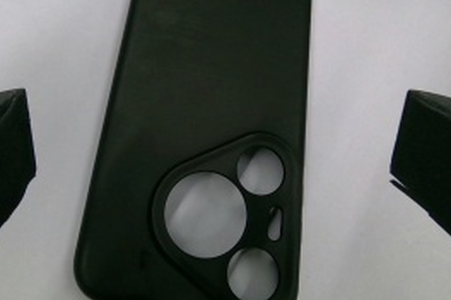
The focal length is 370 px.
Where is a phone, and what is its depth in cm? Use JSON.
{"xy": [209, 98], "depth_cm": 14.3}
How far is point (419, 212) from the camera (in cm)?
14.7
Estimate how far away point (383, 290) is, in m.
0.14
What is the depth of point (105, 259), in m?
0.12
